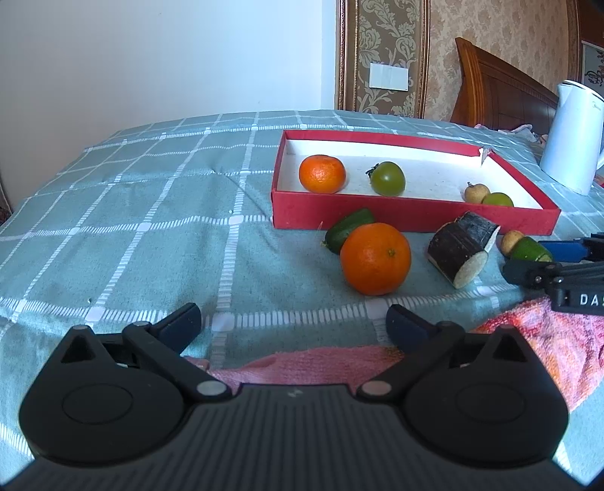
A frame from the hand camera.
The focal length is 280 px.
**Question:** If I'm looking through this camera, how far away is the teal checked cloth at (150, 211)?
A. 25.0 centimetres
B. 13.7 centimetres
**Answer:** A

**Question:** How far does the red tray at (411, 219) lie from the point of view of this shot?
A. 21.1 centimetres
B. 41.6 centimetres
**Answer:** A

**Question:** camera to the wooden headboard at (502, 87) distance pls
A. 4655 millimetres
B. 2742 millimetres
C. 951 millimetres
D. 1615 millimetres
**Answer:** C

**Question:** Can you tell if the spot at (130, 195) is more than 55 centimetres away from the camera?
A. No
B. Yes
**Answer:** A

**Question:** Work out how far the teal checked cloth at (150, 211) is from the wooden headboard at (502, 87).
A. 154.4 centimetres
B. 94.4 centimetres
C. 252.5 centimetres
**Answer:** A

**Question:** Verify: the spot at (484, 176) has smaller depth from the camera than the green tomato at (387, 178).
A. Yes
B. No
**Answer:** B

